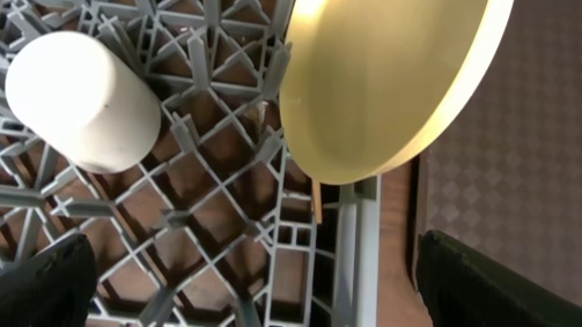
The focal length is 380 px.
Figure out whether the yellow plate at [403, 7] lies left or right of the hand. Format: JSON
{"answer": "right"}
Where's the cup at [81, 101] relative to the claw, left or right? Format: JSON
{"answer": "left"}
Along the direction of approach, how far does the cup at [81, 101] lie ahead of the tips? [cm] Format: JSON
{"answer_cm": 10.6}
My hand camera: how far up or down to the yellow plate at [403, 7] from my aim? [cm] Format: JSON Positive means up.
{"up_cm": 3.7}
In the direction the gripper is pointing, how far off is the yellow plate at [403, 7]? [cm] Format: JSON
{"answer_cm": 14.0}
